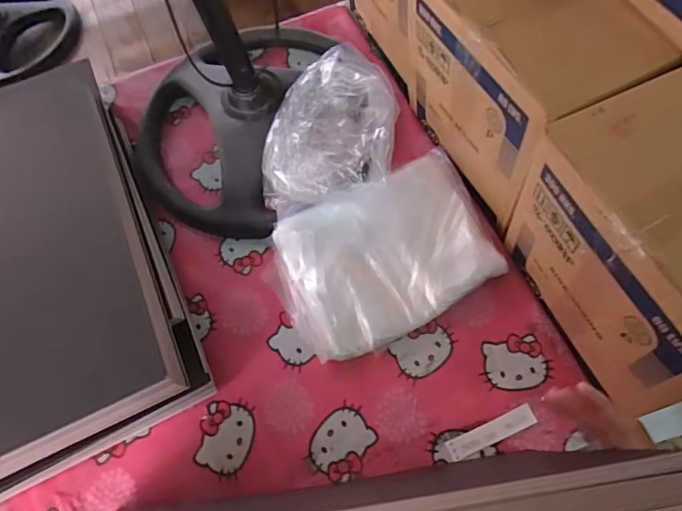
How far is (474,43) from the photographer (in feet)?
1.81

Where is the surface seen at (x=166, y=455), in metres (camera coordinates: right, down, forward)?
(-0.217, 0.251, 0.651)

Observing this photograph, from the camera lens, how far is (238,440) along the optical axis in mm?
647

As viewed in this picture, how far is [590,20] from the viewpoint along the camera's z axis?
0.58 m

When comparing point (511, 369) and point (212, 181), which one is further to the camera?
point (212, 181)

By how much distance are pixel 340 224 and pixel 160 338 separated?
0.28m

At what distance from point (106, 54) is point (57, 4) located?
22.6 cm

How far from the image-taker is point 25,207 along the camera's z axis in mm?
936

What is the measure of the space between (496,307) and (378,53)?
1.654ft

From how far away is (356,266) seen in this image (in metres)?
0.70

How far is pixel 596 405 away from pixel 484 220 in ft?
1.39

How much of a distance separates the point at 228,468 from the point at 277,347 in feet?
0.52

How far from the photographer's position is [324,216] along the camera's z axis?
0.73 m

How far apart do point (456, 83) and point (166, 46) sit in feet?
3.53

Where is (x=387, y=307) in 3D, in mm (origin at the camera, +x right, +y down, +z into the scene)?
(64, 70, 677)

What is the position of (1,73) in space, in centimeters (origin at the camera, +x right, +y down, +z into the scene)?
(-91.9, -49.6, 145.5)

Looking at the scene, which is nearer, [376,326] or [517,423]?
[517,423]

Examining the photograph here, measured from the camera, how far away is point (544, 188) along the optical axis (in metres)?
0.52

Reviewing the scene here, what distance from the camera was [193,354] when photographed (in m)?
0.66

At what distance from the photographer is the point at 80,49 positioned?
145.2cm

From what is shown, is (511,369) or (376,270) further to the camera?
(376,270)

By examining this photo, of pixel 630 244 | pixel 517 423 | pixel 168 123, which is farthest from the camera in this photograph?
pixel 168 123

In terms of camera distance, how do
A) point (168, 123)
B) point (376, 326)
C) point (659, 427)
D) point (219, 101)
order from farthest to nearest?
point (659, 427) → point (168, 123) → point (219, 101) → point (376, 326)
